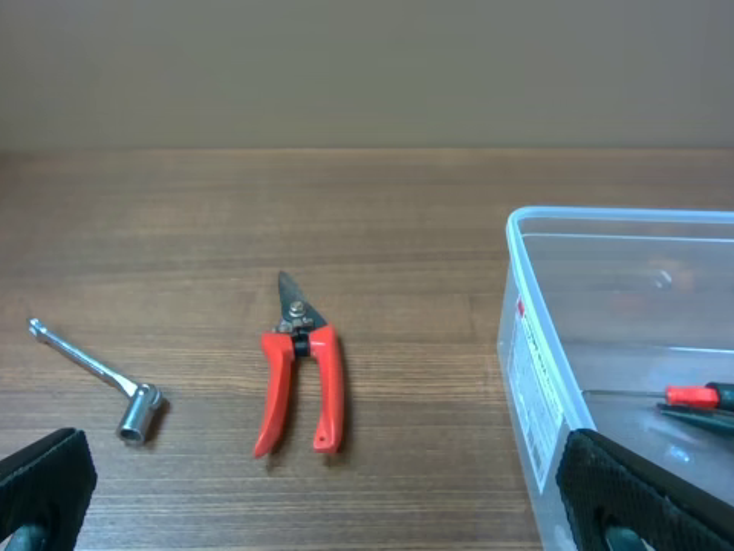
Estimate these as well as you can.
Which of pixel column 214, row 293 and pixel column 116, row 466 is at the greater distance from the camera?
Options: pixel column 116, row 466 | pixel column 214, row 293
pixel column 214, row 293
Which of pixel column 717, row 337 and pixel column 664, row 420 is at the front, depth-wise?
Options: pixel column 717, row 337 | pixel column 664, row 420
pixel column 664, row 420
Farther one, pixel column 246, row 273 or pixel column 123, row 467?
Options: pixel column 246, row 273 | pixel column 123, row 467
pixel column 246, row 273
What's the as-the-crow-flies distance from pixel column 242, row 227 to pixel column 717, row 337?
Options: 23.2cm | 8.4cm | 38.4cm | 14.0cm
38.4cm
